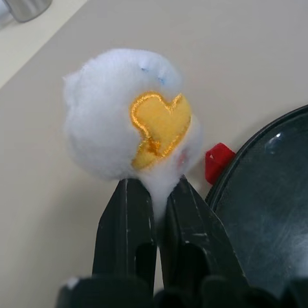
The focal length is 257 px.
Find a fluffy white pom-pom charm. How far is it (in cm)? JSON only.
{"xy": [128, 114], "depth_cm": 7.6}
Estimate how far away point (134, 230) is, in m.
0.06
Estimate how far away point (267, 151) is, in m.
0.16
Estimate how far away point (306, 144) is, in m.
0.16
